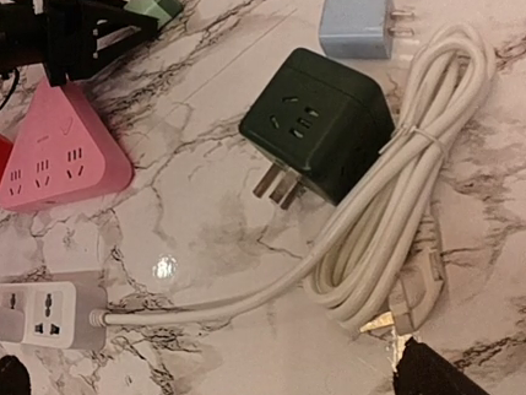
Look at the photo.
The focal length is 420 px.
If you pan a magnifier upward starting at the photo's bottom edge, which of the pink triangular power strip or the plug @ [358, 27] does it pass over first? The pink triangular power strip.
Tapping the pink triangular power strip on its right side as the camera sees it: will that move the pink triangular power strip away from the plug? Yes.
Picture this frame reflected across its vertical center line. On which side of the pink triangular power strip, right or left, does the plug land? Left.
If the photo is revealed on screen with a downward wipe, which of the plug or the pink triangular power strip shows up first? The plug.
